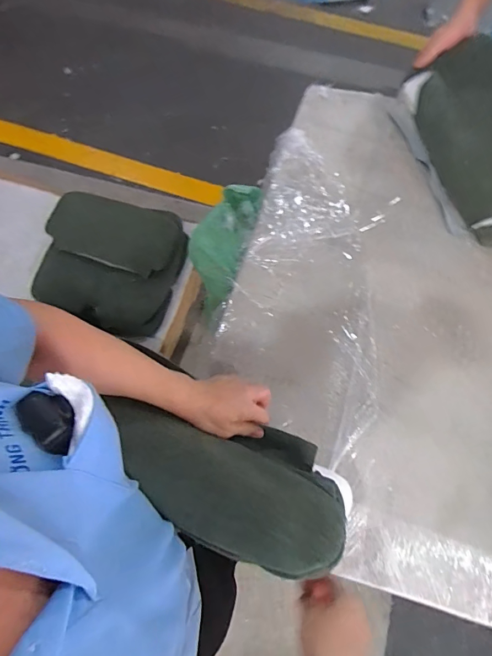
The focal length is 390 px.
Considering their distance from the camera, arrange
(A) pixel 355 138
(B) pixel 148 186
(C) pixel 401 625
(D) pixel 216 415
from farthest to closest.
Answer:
(B) pixel 148 186 → (C) pixel 401 625 → (A) pixel 355 138 → (D) pixel 216 415

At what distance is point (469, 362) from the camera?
2.378 ft

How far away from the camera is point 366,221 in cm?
80.8

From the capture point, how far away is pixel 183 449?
503mm

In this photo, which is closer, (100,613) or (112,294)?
(100,613)

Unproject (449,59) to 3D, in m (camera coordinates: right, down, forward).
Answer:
(0.420, -0.553, 0.809)

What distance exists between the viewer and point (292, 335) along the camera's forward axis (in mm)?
740

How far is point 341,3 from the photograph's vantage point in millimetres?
2183

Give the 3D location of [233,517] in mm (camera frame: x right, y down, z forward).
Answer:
(-14, 213, 441)

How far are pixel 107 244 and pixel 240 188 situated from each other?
2.255ft

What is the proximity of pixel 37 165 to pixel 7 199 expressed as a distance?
0.319 metres

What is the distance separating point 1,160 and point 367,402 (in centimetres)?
191.4

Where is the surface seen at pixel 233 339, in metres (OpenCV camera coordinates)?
(-0.024, 0.021, 0.732)

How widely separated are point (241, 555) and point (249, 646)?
1.035m

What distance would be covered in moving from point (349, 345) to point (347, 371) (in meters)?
0.049

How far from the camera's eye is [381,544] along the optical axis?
0.624 metres

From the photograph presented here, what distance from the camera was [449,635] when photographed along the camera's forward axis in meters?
1.182

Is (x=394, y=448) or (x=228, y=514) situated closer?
(x=228, y=514)

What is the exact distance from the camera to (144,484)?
0.448 metres

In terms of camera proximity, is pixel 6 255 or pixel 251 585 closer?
pixel 251 585

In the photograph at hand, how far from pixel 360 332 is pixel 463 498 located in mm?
319

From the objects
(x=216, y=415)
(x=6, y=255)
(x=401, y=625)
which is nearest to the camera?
(x=216, y=415)

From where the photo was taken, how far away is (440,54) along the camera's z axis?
84.6 centimetres
